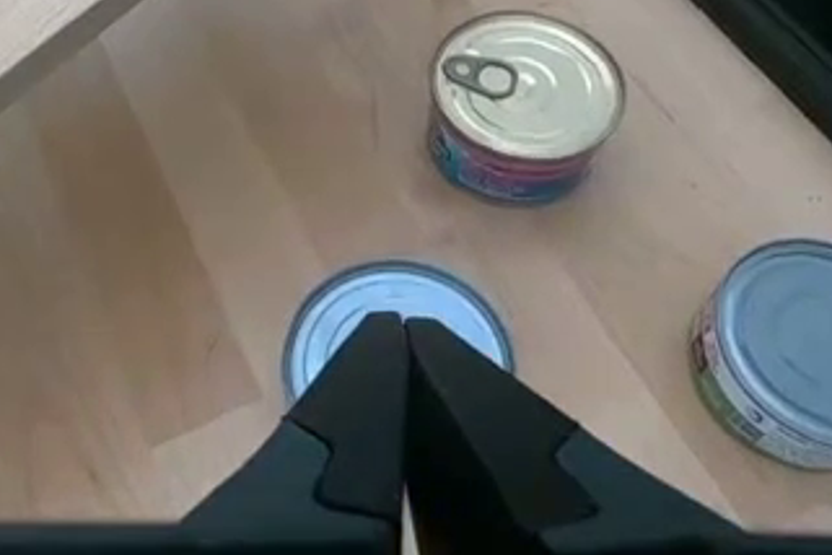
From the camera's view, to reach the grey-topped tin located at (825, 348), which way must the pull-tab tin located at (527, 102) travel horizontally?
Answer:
right
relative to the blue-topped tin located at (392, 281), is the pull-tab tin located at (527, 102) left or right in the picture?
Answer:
right
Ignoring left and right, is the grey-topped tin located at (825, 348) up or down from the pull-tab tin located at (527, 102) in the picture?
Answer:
down
